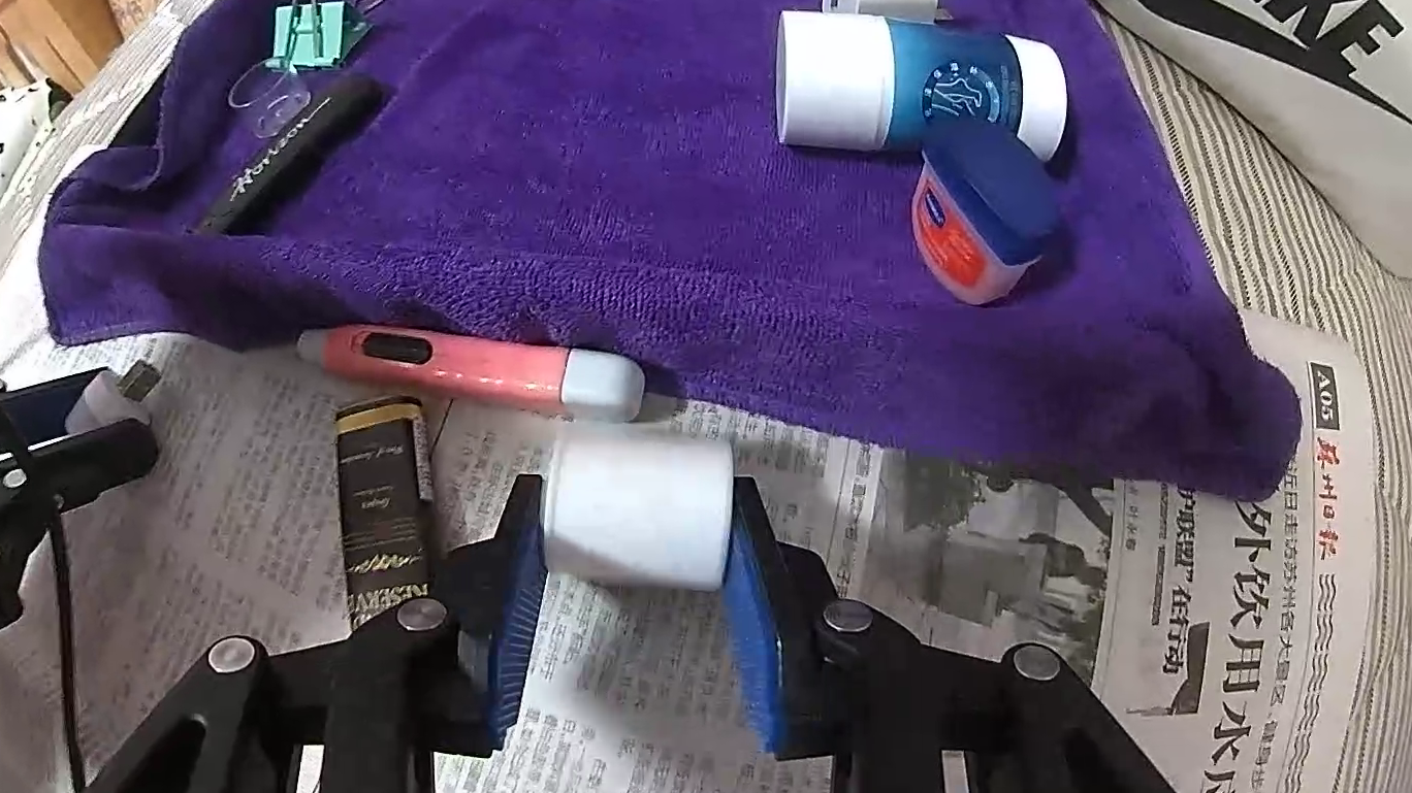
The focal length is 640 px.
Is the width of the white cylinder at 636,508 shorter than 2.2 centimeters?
No
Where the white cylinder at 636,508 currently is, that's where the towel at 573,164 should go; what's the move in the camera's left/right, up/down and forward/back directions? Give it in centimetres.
right 1.7 / down 7.5 / back 6.6
